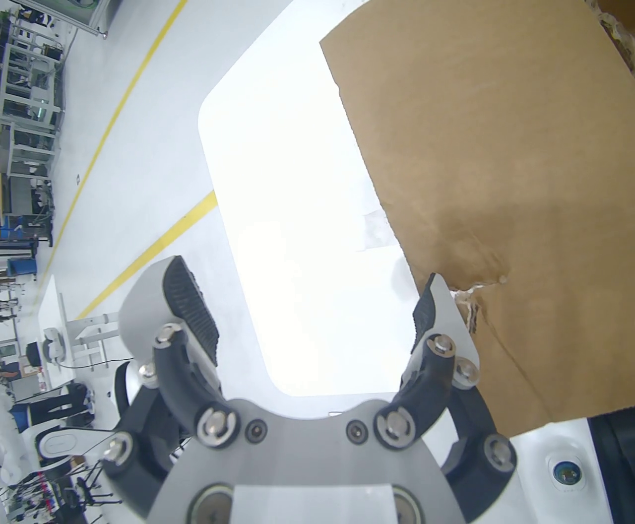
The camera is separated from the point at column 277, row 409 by four feet.
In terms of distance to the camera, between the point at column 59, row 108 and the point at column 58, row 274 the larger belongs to the point at column 58, row 274.
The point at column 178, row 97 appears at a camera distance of five feet.
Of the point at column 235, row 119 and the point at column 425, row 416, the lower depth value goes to the point at column 425, row 416.
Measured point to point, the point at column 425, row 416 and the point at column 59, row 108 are seventeen feet apart.
